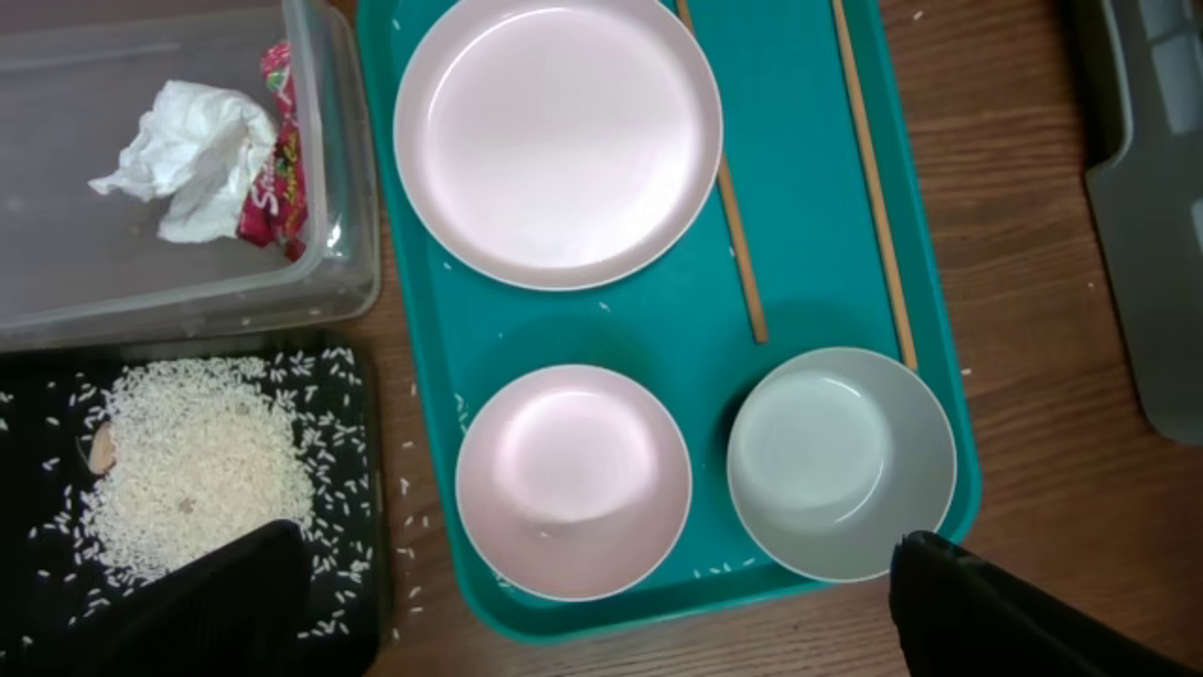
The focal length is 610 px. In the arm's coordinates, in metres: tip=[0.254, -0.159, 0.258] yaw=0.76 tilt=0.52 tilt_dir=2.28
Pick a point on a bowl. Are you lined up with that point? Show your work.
Bowl: at (574, 476)
Where the gripper would land: (586, 428)
Gap right in the picture ≈ -0.007 m
Gap up in the picture ≈ -0.028 m
Picture right, in the arm's axes = (cos(yaw), sin(yaw)) = (cos(0.76), sin(0.76)) = (0.725, 0.689)
Picture up, in the arm's axes = (-sin(yaw), cos(yaw)) = (-0.689, 0.725)
Move = gap right × picture right + gap up × picture up = -0.007 × (0.725, 0.689) + (-0.028) × (-0.689, 0.725) = (0.014, -0.025) m
New position = tip + move = (0.254, -0.159) + (0.014, -0.025) = (0.268, -0.184) m
Distance to move = √(0.014² + (-0.025)²) = 0.029 m
Lined up (within 0.02 m)? 0.029 ≥ 0.02, so no
